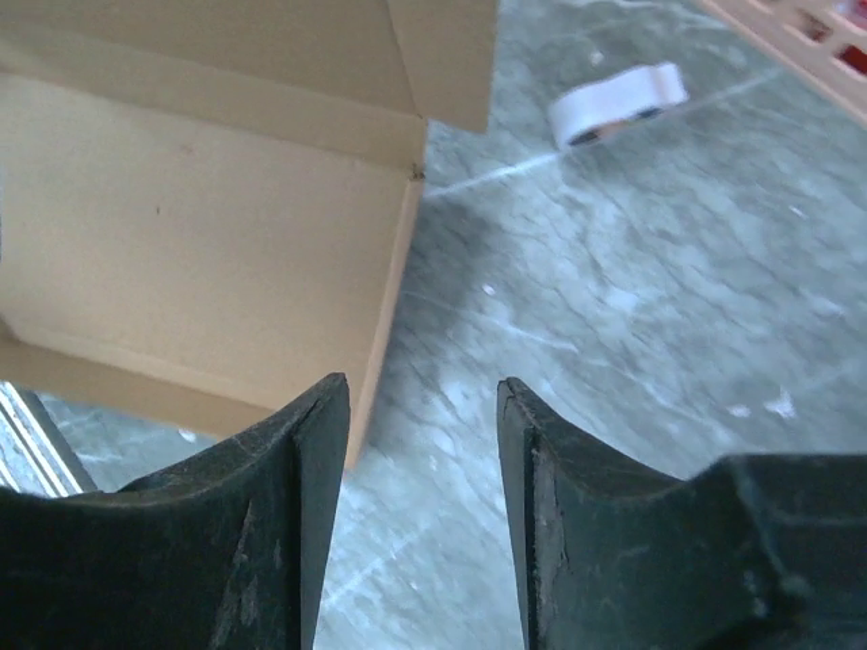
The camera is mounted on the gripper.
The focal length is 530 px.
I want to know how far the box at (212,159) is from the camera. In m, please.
0.232 m

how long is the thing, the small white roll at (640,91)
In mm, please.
51 mm

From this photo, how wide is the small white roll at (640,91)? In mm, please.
17 mm

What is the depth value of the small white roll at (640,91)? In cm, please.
19.6 cm

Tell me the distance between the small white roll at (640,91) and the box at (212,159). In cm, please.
17.8 cm

